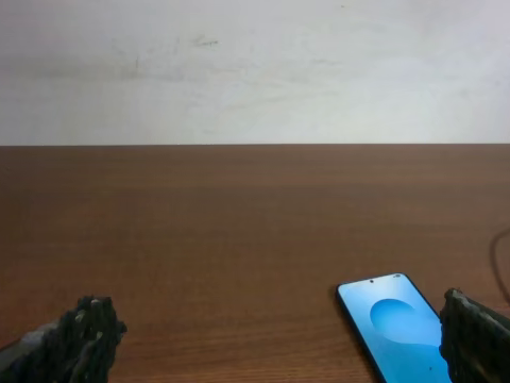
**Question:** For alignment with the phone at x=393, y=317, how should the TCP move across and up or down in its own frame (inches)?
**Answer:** right 3.8 inches, down 6.2 inches

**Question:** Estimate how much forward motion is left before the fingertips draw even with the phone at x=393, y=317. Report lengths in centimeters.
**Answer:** approx. 14.9 centimeters

